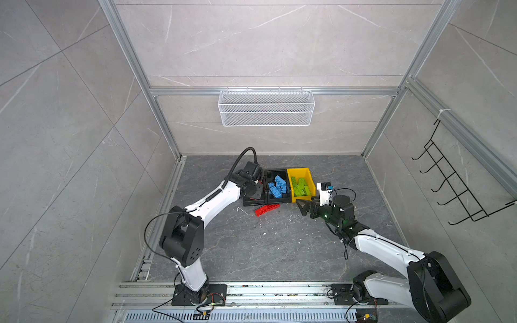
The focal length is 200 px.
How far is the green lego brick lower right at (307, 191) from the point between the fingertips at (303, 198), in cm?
17.3
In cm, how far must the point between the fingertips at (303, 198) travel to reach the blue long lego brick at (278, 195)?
17.4
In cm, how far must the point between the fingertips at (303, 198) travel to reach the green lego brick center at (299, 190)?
18.0
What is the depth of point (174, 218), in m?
0.481
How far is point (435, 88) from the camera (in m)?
0.779
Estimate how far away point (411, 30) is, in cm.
76.7
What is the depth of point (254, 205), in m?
0.986
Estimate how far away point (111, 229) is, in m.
0.740
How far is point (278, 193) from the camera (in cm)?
99.9
